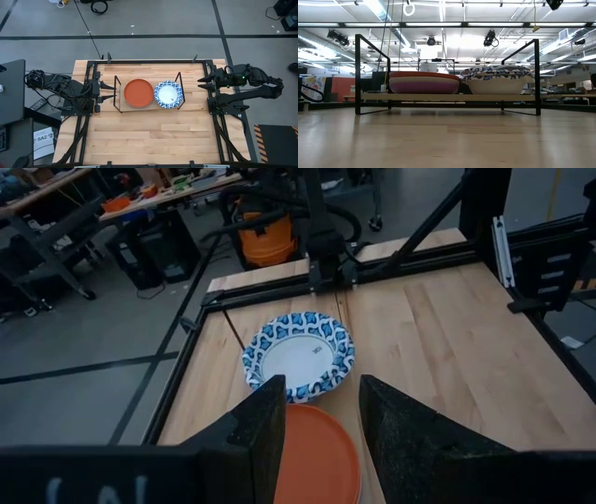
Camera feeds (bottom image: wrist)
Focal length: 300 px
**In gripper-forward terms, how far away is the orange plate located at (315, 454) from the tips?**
The orange plate located at (315, 454): 23.3 centimetres.

